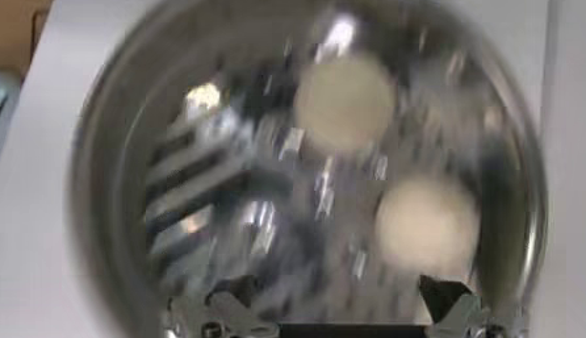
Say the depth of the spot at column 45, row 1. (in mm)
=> 1260
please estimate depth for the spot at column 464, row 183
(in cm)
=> 30.6
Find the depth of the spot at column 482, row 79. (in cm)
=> 30.4
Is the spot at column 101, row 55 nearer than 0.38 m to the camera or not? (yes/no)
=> No.
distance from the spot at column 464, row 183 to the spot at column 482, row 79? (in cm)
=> 7.6
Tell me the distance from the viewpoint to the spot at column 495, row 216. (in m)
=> 0.291
